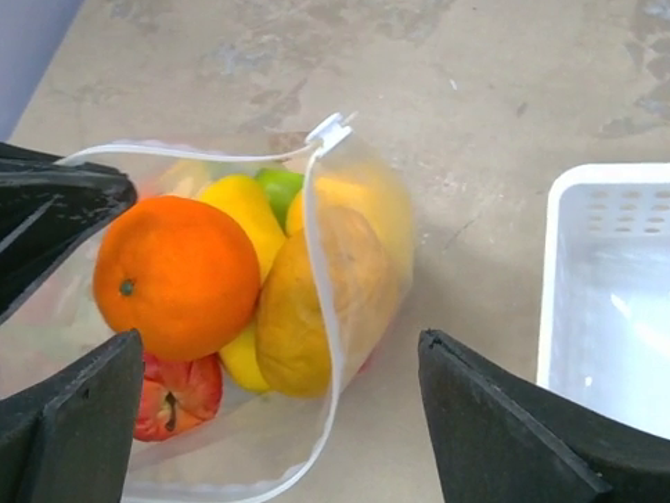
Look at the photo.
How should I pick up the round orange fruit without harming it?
Grip it gently around its widest part and lift it slowly out through the bag's opening.

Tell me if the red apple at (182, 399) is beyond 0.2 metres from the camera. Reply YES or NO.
YES

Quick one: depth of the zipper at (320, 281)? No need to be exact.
approximately 0.24 metres

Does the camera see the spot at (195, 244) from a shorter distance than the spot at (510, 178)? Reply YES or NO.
YES

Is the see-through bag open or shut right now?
It's open.

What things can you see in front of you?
A clear zip bag, colorful fruit, a white plastic basket and black gripper fingers.

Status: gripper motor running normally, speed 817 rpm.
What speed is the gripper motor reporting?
817 rpm

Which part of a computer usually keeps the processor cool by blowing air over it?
The cooling fan.

